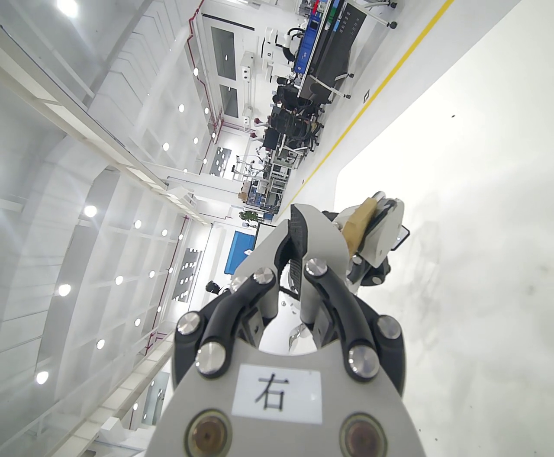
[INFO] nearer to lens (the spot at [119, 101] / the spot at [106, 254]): the spot at [119, 101]
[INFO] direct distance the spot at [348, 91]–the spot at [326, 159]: 1.03 m
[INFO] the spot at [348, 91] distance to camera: 3.02 m
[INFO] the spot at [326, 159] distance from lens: 3.49 m
